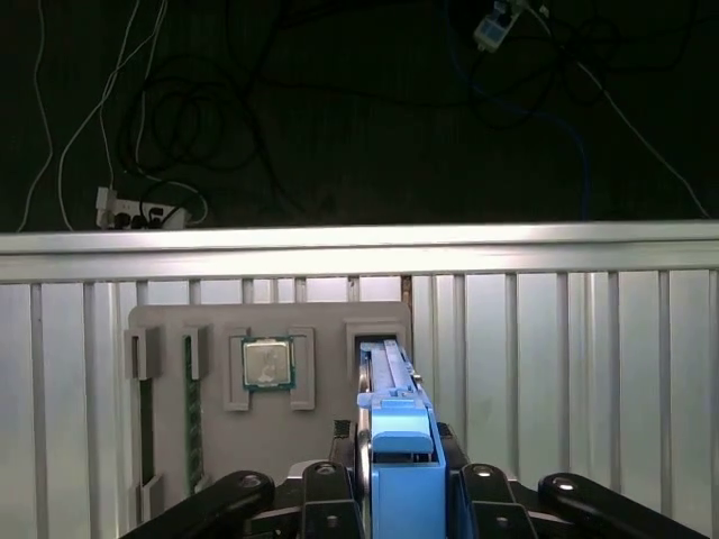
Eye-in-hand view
- Does the width of the processor chip exceed 7 cm?
[A] No
[B] Yes
- [A]
- Give me the range from the camera to the grey parts holder near (218, 426).
[A] 302.5 cm
[B] 144.1 cm
[C] 32.7 cm
[D] 68.6 cm
- [C]
